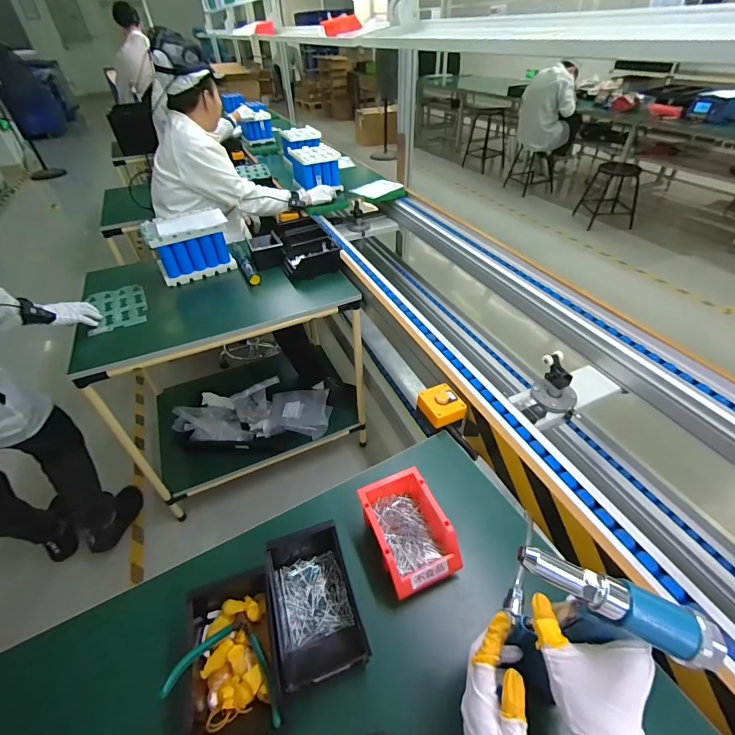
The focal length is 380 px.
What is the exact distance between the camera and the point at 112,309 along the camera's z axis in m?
1.196

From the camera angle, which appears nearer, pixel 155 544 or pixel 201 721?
pixel 201 721

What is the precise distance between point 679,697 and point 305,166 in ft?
6.355

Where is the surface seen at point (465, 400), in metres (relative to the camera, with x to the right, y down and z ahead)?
(0.216, 0.074, 0.833)

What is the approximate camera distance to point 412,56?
1.572m

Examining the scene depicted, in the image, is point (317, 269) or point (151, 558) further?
point (151, 558)

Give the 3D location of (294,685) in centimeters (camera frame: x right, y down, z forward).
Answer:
(-8.9, 38.4, 45.6)

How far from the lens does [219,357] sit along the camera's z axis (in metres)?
2.153

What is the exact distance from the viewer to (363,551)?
0.623 m

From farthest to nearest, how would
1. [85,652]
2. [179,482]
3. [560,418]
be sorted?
[179,482] > [560,418] > [85,652]

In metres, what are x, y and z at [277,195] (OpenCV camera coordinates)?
(-0.377, -0.718, 1.575)

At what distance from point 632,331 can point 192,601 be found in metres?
1.140

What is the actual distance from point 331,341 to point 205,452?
81.8 centimetres

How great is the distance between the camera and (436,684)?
53.9 cm

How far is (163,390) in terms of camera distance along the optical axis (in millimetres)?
1941

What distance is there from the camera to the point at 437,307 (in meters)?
1.824

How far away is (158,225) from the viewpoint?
1224 mm

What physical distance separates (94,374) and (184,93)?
3.612ft

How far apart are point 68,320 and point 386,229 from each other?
1.334 meters

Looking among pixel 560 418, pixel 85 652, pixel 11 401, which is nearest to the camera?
pixel 85 652

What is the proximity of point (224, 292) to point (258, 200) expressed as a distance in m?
0.522

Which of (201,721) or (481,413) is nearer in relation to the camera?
(201,721)

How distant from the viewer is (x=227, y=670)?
49.5cm
